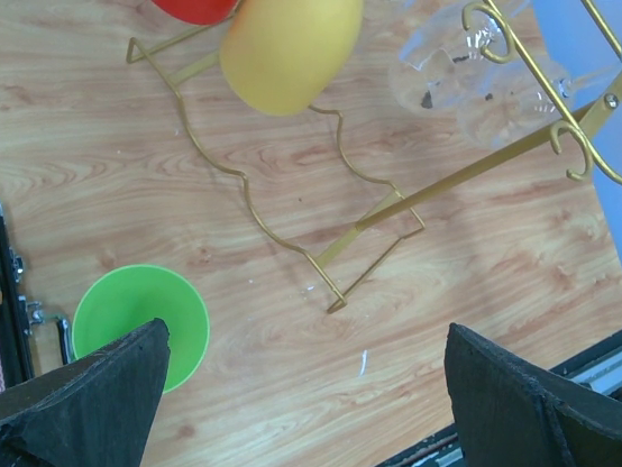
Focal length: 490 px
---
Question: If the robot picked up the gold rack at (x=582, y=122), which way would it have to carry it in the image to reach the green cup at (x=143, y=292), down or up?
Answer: down

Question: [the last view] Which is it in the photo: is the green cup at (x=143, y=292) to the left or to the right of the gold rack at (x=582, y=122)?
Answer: left

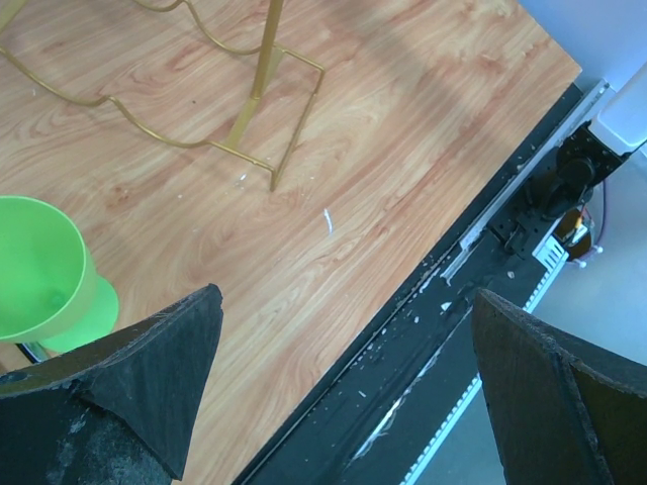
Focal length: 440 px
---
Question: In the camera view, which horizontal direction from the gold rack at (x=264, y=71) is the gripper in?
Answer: right

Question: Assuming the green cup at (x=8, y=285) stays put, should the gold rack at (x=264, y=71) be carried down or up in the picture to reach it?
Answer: down

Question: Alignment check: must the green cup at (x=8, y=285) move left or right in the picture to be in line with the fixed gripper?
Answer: right

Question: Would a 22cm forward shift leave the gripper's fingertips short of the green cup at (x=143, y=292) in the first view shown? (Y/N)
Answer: N

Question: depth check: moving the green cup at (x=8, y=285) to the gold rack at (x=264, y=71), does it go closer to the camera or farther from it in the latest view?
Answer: farther

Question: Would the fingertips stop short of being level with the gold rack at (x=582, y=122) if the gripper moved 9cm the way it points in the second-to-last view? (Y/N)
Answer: Y

